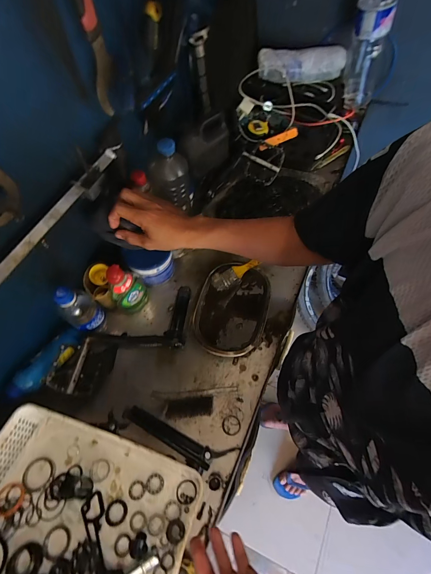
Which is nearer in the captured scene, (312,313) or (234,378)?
(234,378)

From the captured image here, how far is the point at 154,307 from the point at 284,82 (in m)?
0.786

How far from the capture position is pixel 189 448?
1.722 feet

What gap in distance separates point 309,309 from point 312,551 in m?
0.952

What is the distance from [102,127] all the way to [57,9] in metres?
0.150

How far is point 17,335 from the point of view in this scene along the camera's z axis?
19.44 inches

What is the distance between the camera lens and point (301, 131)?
780 millimetres

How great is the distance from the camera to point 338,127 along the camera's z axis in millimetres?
782

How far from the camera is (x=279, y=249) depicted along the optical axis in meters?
0.484

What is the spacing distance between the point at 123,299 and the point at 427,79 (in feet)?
3.454

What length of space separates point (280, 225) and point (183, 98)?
38.5 cm

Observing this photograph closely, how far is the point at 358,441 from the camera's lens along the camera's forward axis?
13.75 inches

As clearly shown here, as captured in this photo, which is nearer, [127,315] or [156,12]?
[156,12]

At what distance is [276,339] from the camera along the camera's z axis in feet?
1.978

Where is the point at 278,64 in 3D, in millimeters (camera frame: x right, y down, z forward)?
(181, -638, 819)

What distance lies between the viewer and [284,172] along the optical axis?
31.38 inches

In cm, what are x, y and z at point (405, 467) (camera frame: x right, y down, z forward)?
(17.7, 16.9, 26.6)

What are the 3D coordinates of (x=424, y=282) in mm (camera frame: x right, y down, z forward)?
(163, -3, 222)

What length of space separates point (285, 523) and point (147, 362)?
1.041m

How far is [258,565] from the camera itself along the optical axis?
3.590 feet

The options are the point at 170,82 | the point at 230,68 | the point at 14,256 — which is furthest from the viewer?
the point at 230,68

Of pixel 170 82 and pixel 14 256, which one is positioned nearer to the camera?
pixel 14 256

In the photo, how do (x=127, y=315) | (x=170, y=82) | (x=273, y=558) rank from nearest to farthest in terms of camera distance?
(x=170, y=82) → (x=127, y=315) → (x=273, y=558)
